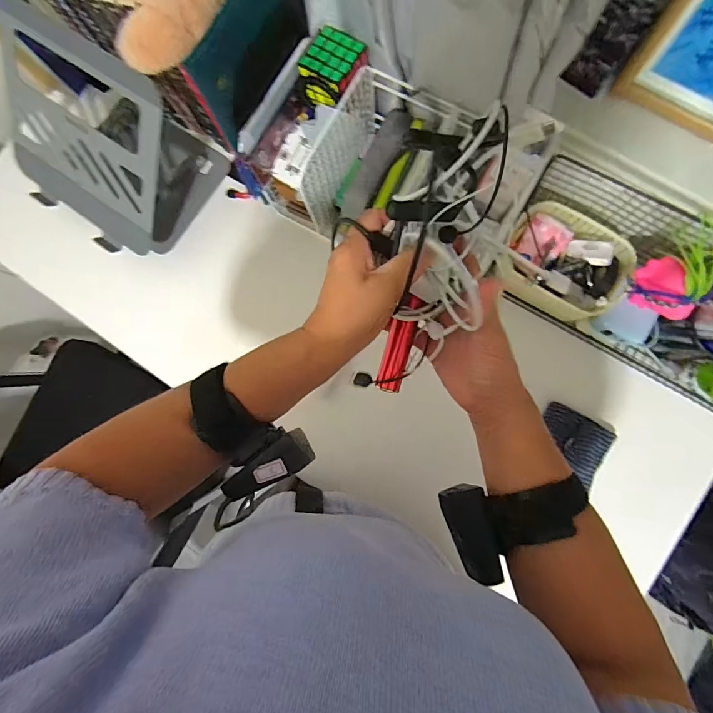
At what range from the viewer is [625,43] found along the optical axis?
0.362 meters

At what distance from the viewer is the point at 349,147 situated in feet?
1.718

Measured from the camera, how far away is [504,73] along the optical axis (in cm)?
35.3

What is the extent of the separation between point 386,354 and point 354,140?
335 millimetres

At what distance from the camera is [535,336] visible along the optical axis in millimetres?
560

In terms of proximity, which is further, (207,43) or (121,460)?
(207,43)

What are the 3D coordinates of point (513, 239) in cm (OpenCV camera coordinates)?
(21.5, -15.9, 54.1)

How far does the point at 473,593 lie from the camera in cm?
23.8

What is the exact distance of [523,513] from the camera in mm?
295

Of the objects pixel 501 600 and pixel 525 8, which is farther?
pixel 525 8

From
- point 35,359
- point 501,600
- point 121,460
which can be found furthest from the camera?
point 35,359

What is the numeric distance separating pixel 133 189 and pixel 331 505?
48.8 centimetres

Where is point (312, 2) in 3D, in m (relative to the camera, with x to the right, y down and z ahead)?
(-0.049, -0.390, 0.437)

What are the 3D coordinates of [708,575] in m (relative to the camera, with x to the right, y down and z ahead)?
(0.818, 0.509, 0.918)

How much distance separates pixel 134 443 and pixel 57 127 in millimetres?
513

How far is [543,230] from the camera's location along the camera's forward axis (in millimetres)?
517

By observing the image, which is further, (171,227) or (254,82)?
(171,227)

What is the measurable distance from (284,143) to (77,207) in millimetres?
334

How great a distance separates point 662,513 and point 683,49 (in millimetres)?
546

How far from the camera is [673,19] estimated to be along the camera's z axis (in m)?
0.347

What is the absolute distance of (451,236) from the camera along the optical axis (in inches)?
12.19

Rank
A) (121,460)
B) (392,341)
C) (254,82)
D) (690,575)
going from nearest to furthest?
(121,460), (392,341), (254,82), (690,575)

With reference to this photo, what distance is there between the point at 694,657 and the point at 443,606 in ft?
5.158
